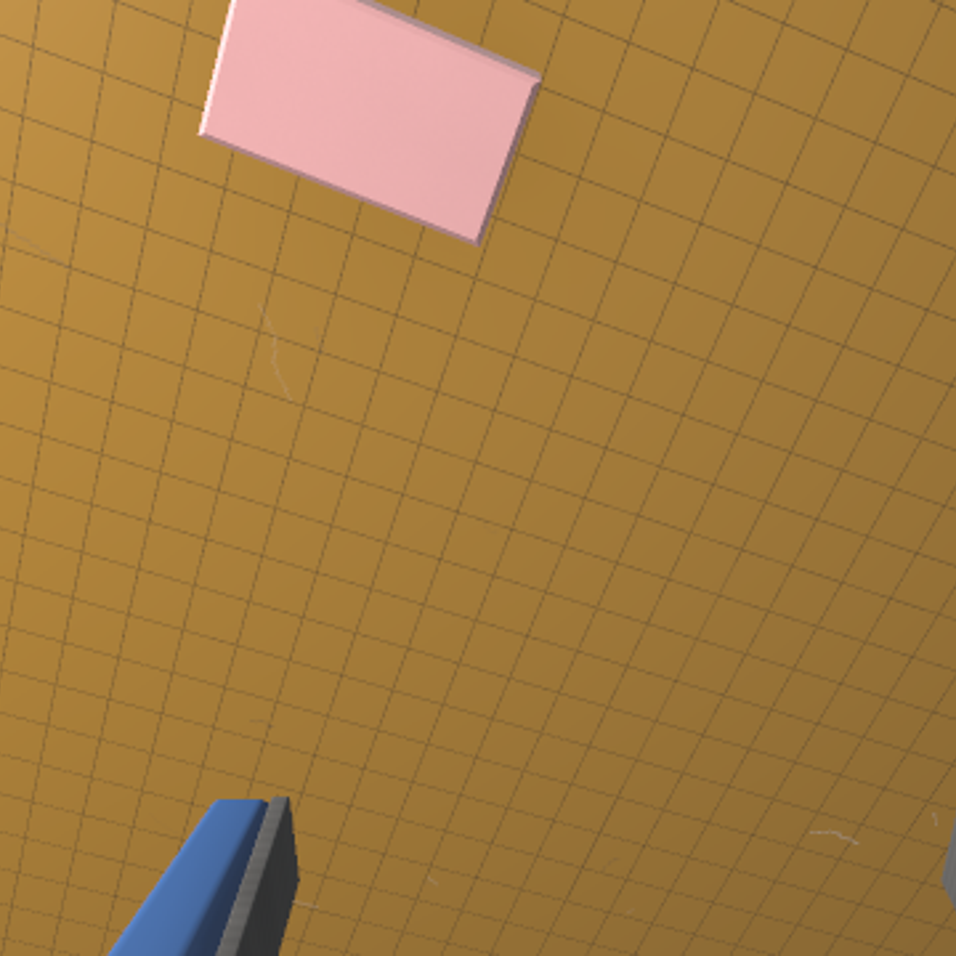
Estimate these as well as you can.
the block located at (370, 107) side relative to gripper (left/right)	left
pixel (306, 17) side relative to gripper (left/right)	left
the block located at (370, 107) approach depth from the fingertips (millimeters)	83
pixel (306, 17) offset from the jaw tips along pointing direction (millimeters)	83
